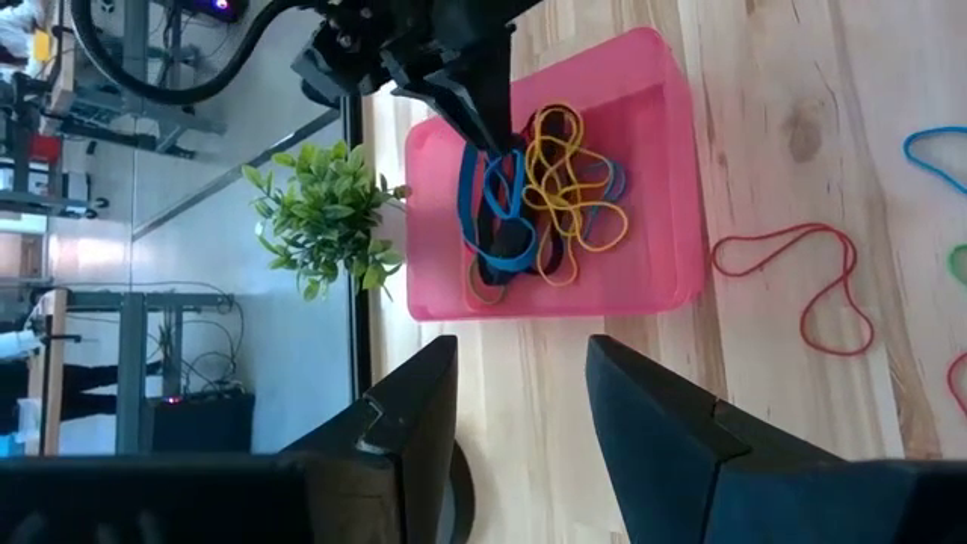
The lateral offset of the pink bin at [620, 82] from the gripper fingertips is 9.1 cm right.
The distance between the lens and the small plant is 44.4 cm.
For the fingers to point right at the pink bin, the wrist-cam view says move up.
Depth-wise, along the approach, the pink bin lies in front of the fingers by 30.6 cm.
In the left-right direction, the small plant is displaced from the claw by 16.2 cm left.
